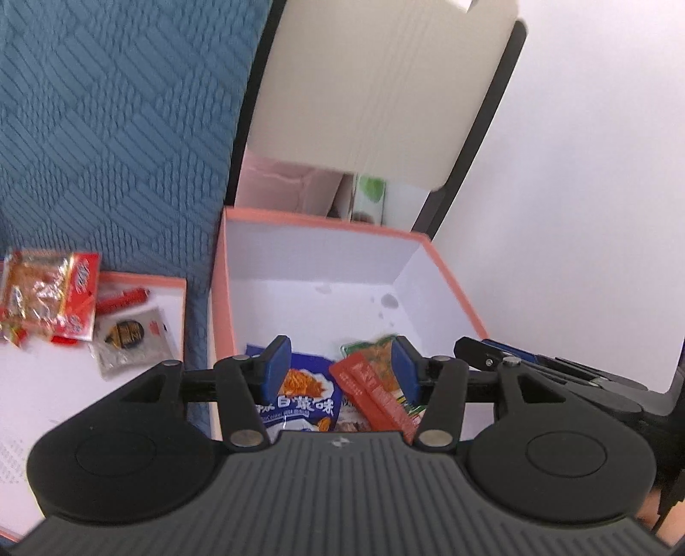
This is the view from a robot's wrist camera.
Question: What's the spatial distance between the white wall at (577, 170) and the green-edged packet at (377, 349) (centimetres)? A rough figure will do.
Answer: 44cm

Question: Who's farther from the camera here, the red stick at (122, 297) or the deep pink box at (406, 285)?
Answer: the deep pink box

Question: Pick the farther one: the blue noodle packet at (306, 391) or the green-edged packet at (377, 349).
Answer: the green-edged packet

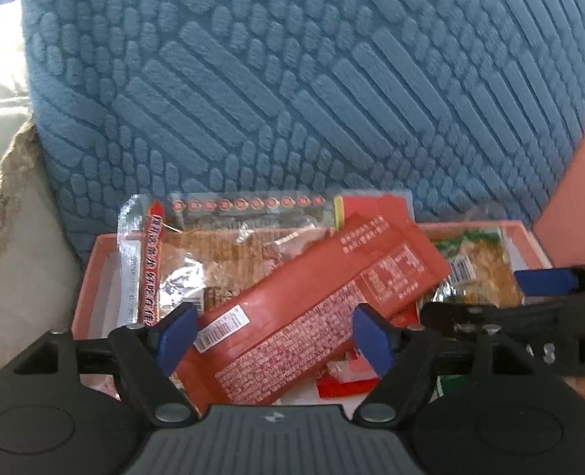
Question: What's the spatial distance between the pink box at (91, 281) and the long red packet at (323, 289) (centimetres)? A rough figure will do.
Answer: 13cm

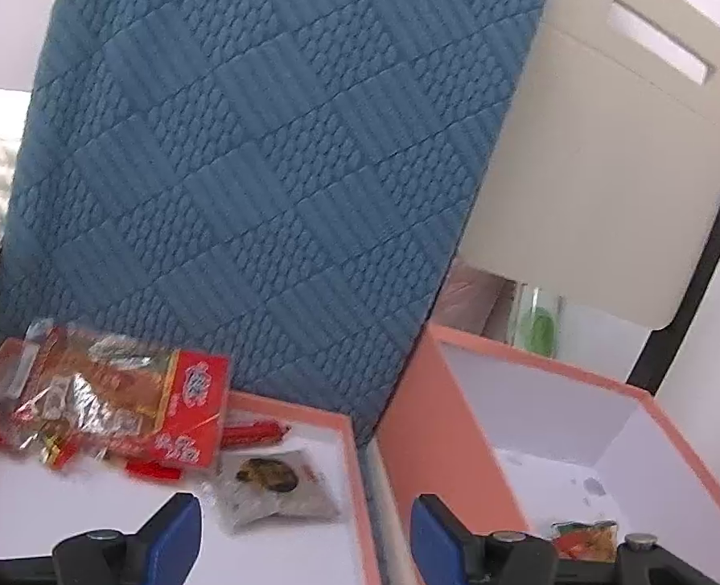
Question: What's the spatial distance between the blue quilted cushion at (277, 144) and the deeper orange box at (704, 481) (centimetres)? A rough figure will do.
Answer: 50cm

